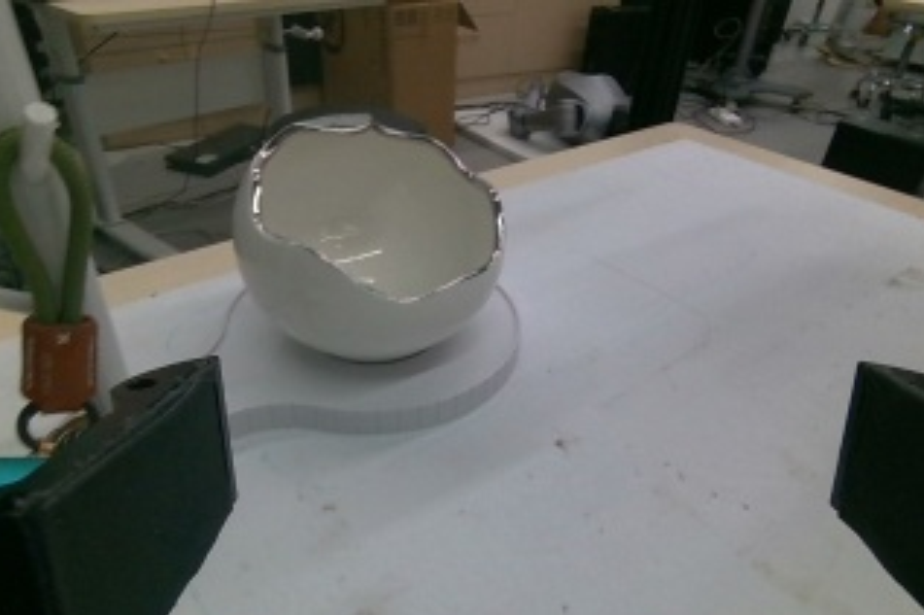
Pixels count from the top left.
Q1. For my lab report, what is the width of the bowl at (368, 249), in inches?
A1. 5.1

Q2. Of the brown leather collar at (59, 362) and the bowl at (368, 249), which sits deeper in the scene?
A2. bowl

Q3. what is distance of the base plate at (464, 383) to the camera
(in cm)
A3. 32.7

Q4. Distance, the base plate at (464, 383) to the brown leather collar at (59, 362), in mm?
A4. 178

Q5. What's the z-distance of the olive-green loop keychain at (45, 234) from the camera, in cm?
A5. 21.4

